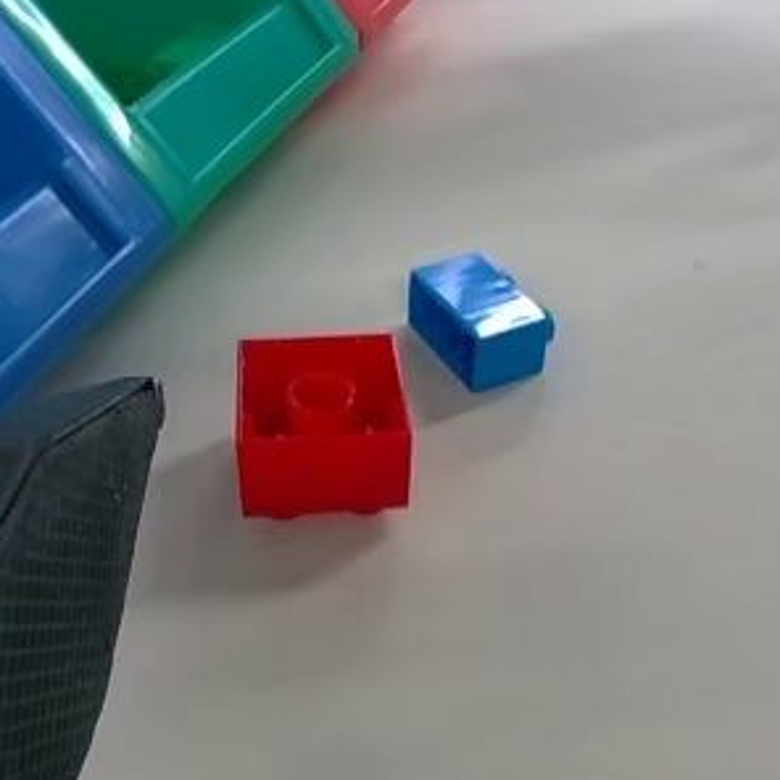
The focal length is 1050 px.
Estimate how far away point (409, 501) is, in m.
0.202
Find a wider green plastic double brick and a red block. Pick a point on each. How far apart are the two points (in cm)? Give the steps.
Wider green plastic double brick: at (220, 85), depth ~ 25.3 cm
Red block: at (325, 417), depth ~ 18.6 cm
Gap in the image plane ~ 8.4 cm
Depth gap = 25.3 - 18.6 = 6.7 cm
Total distance = sqrt(gap in the image plane**2 + depth gap**2) = sqrt(8.4**2 + 6.7**2) = 10.7 cm
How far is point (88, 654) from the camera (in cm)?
8.1
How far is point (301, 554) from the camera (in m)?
0.191
